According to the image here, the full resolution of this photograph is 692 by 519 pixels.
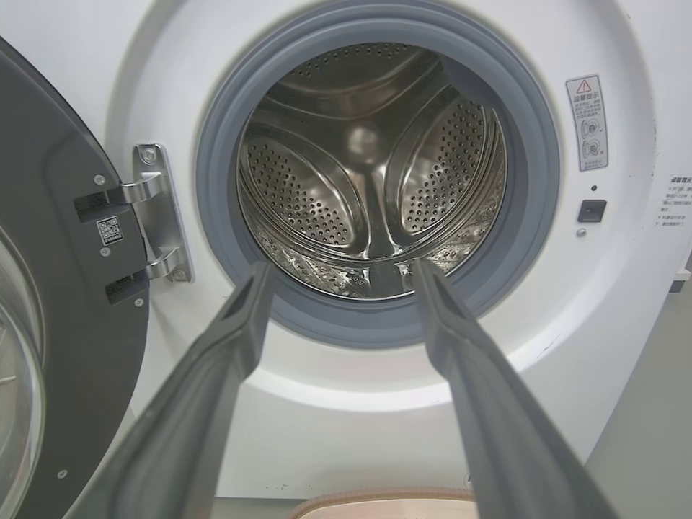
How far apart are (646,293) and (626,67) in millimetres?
222

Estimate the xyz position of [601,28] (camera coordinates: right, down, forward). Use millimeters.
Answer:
(197, -178, 258)

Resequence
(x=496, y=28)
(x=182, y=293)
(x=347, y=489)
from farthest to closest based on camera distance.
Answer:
(x=347, y=489), (x=182, y=293), (x=496, y=28)

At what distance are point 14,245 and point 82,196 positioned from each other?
54 millimetres

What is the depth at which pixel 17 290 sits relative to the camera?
24.0cm

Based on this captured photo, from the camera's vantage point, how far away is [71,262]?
265 mm

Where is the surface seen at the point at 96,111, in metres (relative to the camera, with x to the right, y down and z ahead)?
(-0.206, -0.122, 0.286)

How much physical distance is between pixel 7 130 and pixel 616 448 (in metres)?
0.91

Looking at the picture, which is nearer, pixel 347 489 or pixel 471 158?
pixel 347 489

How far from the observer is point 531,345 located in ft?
1.31

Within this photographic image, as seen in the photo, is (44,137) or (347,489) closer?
(44,137)

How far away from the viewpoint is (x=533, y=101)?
0.29 meters

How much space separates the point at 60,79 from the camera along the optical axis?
0.901 feet

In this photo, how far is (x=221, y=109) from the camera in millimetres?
299

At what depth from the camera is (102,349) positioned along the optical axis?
30.1 cm

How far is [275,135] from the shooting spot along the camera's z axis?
68.7 centimetres

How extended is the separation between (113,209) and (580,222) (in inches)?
16.61
